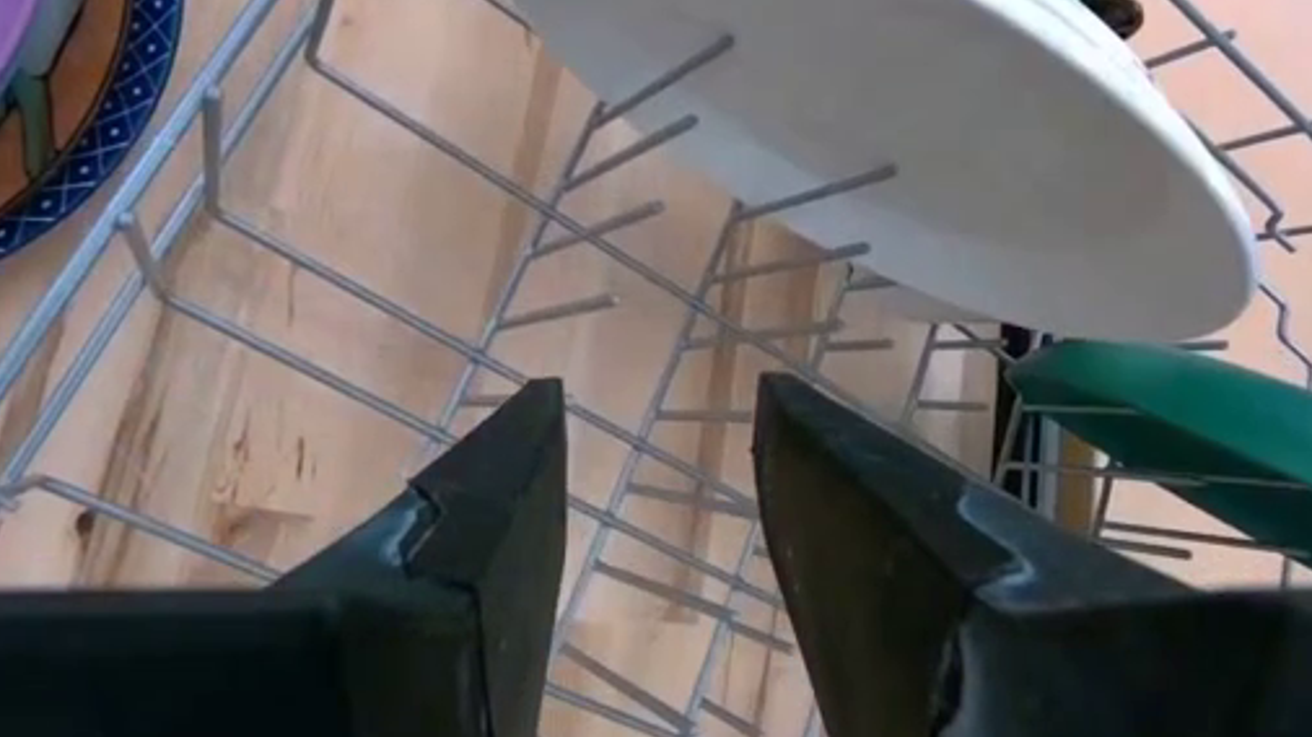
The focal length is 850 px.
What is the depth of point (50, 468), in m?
0.289
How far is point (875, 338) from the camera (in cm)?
45.4
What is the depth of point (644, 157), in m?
0.408
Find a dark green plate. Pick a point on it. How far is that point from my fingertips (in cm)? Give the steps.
Where the fingertips would meet: at (660, 427), depth ≈ 10.9 cm
Dark green plate: at (1222, 424), depth ≈ 27.0 cm
Ahead = object depth - fingertip depth = 27.0 - 10.9 = 16.1 cm
Right of the fingertips ≈ 19.8 cm
Down from the fingertips ≈ 2.7 cm
Total distance = sqrt(ahead^2 + right^2 + down^2) = sqrt(16.1^2 + 19.8^2 + 2.7^2) = 25.7 cm
